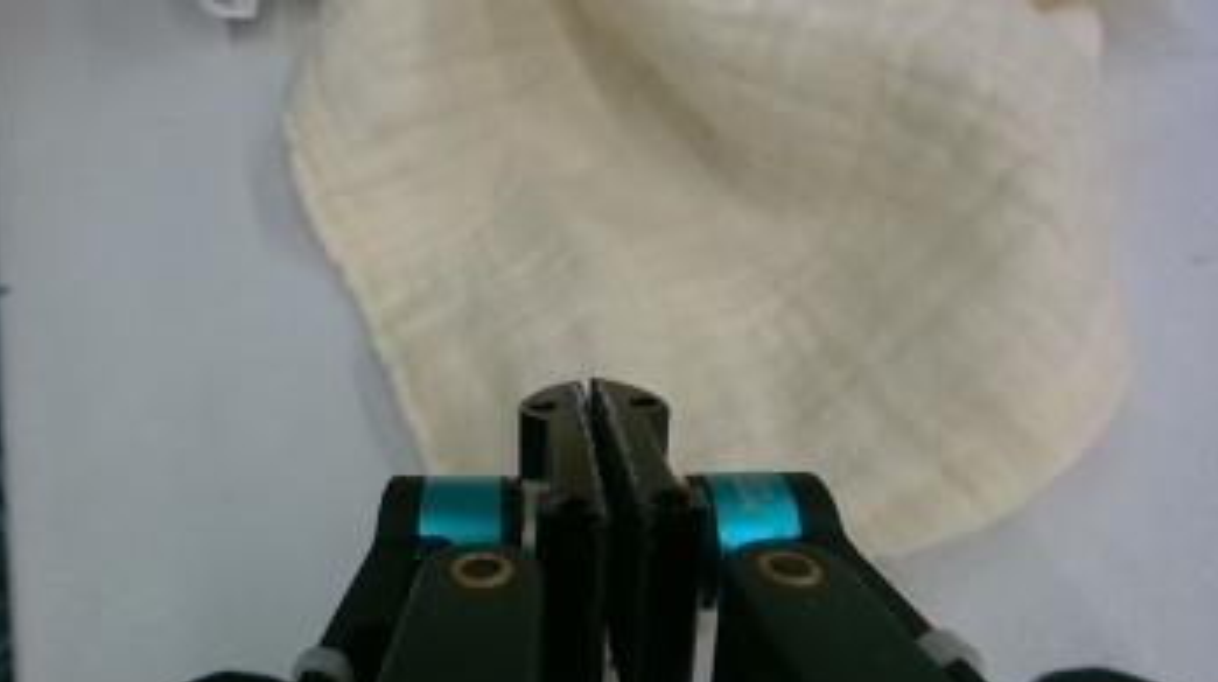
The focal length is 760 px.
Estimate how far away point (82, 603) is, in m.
0.13
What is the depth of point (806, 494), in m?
0.08
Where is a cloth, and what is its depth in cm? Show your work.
Pixel: (750, 204)
Edge pixels: (348, 278), (1114, 278)
Apparent span = 1114 − 348 = 766 px
Real span ≈ 15.1 cm
Distance = focal length × real span ÷ apparent span = 760 × 15.1 ÷ 766 = 15.0 cm
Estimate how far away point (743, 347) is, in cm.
14.5
